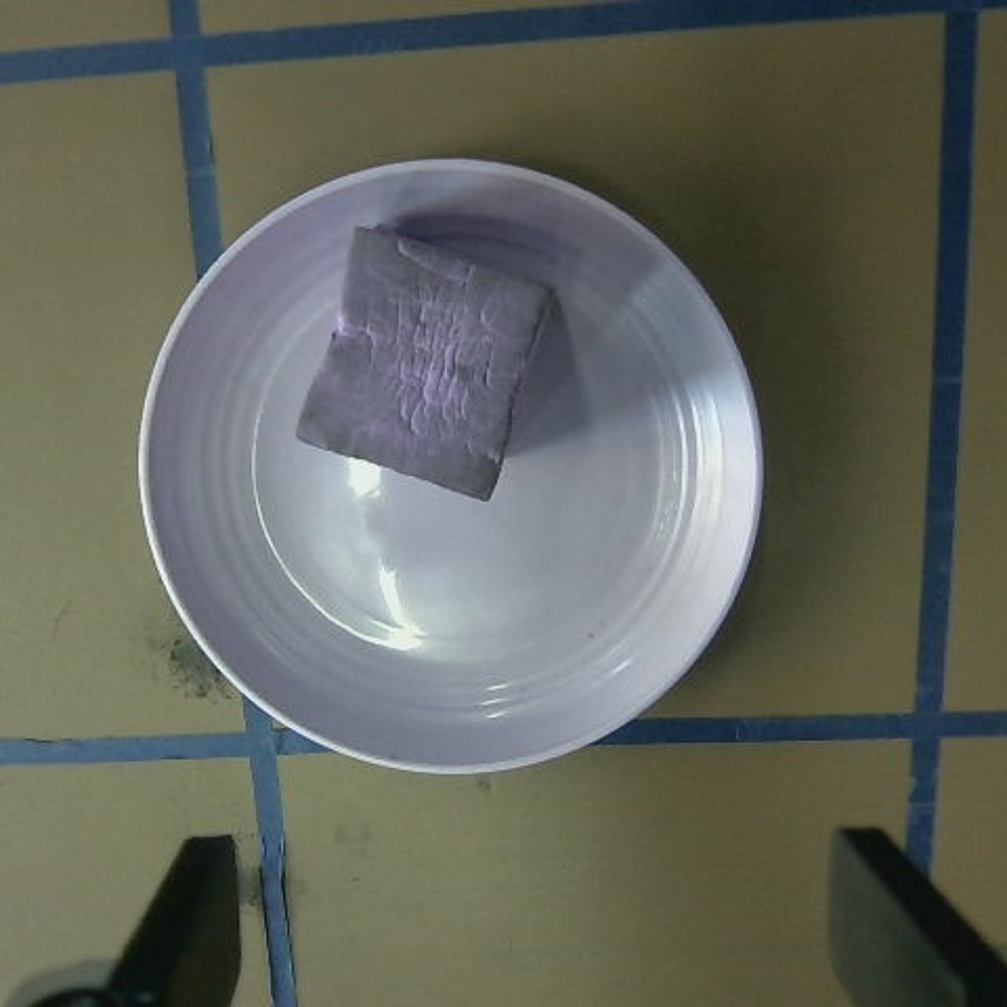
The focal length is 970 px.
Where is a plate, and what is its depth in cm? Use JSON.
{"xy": [424, 628], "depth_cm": 34.5}
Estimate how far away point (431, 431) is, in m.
0.269
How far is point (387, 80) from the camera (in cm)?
31.0
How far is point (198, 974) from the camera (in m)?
0.123
